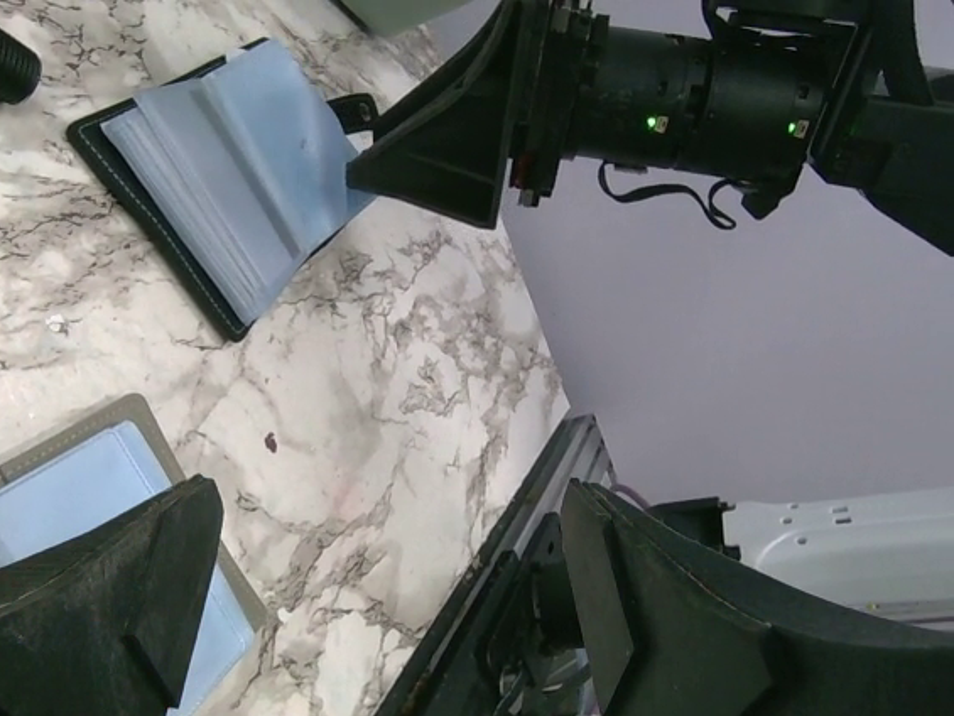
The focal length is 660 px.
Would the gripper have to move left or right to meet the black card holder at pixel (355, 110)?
left
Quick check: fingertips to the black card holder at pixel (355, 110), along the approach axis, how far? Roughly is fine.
0.30 metres
